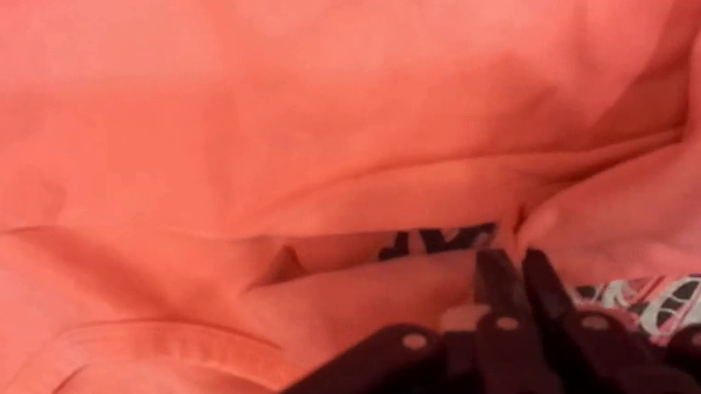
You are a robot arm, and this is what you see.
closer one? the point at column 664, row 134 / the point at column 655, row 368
point at column 655, row 368
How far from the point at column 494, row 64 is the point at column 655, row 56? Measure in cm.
4.2
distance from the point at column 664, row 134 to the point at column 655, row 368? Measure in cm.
9.4
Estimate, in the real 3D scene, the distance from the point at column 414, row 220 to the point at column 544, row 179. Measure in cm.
3.8
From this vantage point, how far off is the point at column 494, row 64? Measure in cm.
17.8
